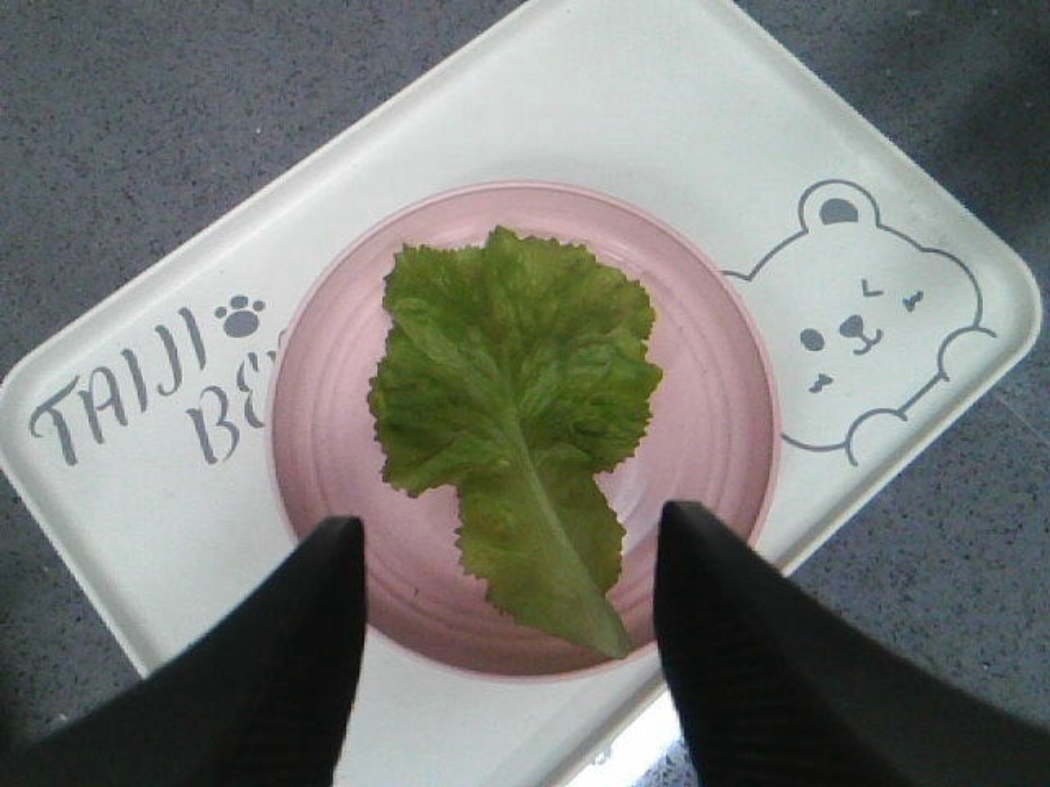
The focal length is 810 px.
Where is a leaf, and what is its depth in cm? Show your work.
Position in the image: (515, 410)
Endpoints: (490, 602), (532, 237)
Apparent size = sqrt((532 - 490)**2 + (602 - 237)**2) = 367 px
Actual size ~ 14.7 cm
Distance = focal length * actual size / apparent size = 810 * 14.7 / 367 = 32.4 cm
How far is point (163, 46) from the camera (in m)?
0.40
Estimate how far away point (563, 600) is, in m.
0.27
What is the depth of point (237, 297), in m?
0.35
